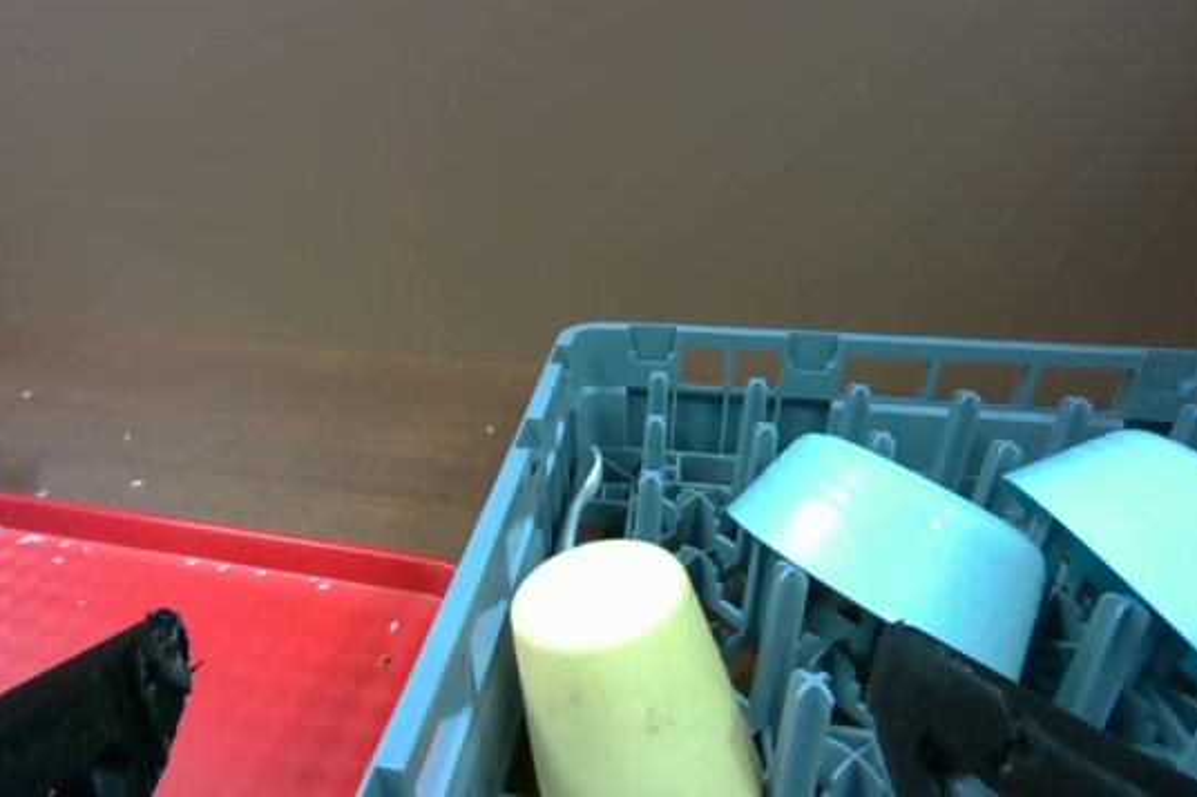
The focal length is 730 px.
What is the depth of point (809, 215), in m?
0.56
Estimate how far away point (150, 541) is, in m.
0.42
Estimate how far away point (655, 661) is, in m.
0.21
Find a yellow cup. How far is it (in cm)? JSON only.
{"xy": [630, 704], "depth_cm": 20.5}
